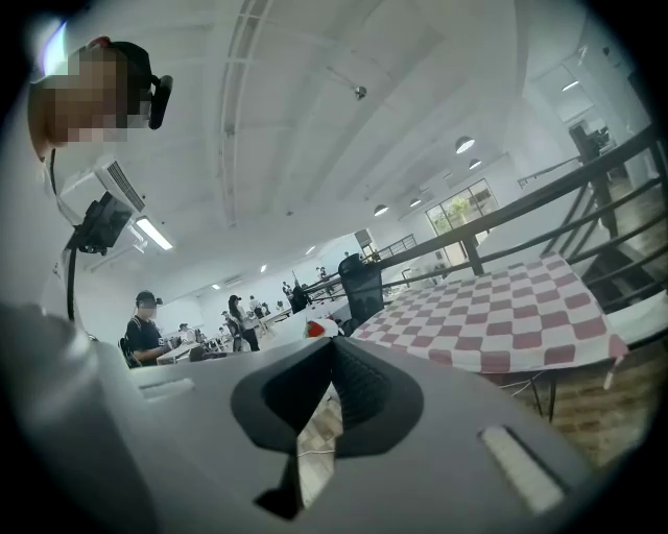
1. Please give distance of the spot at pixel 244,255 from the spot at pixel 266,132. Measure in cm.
Best guess: 343 cm.
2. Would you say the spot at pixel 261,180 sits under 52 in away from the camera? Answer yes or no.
No.
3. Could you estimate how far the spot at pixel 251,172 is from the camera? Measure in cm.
Roughly 289 cm.
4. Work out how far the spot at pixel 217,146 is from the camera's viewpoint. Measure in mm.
Somewhere near 1789 mm.
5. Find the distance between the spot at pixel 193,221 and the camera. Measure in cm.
The spot at pixel 193,221 sits about 315 cm away.
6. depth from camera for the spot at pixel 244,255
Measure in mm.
It's 4483 mm away.
